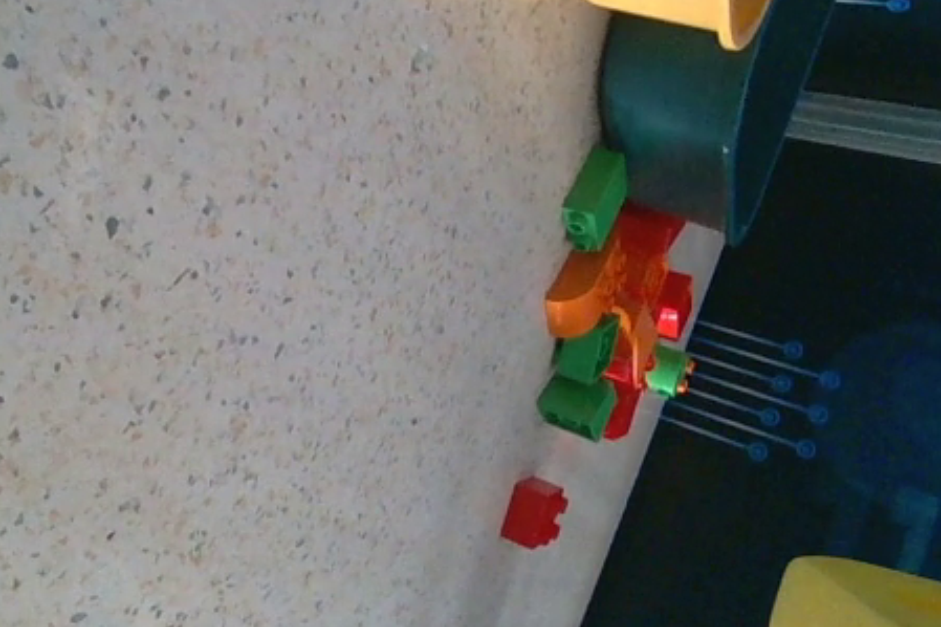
1. Robot, how far are your fingertips from the teal container at x=696, y=116? No need to be exact.
12 inches
